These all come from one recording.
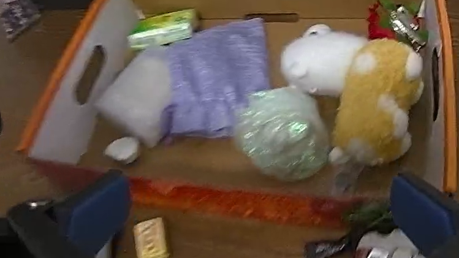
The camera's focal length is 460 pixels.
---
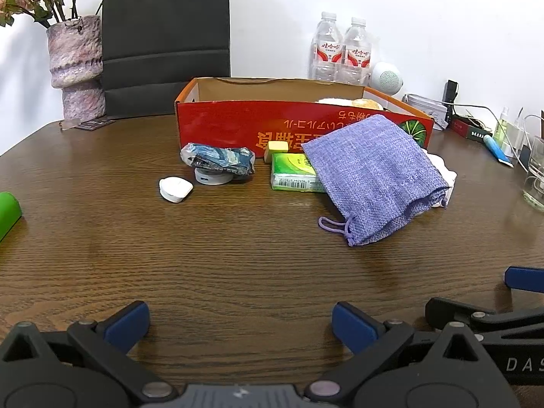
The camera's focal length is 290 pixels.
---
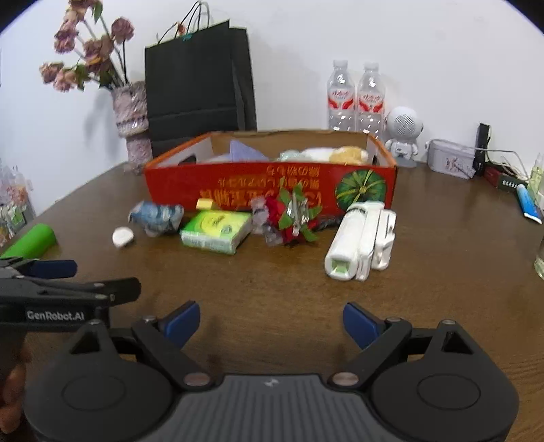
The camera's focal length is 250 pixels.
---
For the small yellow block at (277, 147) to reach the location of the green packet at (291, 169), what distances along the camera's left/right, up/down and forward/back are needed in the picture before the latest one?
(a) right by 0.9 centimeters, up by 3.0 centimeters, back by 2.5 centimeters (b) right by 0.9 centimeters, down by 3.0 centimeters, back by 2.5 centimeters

b

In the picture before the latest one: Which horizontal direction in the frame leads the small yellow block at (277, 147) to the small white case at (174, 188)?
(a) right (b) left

b

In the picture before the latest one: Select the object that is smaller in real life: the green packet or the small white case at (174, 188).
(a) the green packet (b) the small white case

b

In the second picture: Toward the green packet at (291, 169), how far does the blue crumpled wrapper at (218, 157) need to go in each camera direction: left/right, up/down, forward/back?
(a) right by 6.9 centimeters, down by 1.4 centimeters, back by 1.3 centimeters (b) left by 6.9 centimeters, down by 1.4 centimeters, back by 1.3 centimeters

a

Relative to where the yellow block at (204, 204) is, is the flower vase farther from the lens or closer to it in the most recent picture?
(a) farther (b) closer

a

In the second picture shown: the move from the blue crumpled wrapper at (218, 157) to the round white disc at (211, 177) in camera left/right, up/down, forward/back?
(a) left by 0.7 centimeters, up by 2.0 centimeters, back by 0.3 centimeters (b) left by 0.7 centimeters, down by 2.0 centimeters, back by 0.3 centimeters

b

